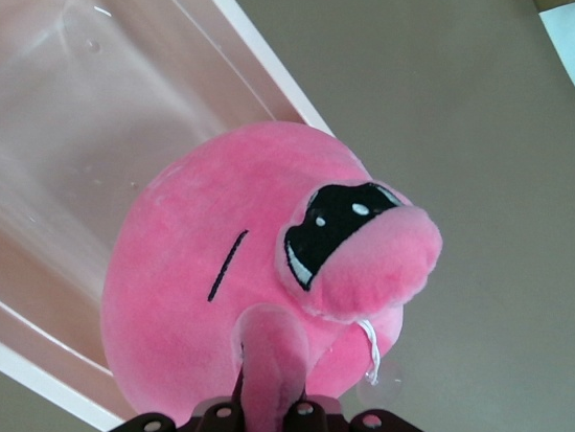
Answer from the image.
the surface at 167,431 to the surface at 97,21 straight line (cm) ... 35
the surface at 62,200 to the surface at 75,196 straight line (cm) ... 1
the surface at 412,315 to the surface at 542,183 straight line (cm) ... 29
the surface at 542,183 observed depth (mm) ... 585
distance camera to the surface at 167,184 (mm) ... 209
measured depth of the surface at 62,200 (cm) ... 35
